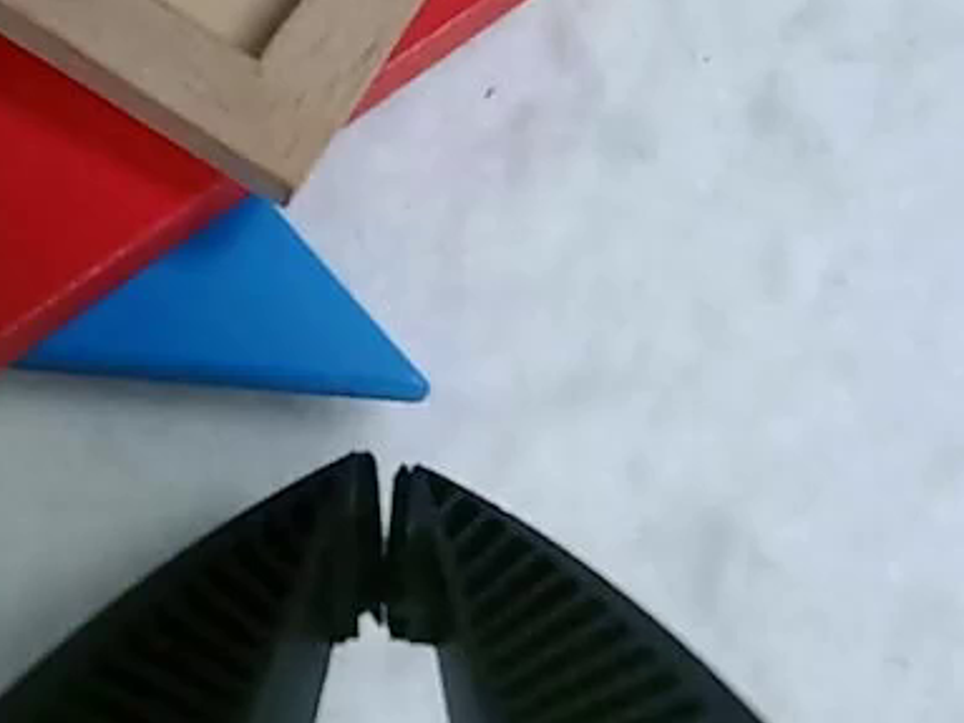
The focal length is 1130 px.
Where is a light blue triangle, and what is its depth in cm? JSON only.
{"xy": [227, 326], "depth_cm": 12.5}
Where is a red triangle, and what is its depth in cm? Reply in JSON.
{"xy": [41, 220], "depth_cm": 11.7}
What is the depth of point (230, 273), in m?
0.126
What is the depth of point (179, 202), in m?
0.121
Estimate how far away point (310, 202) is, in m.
0.134
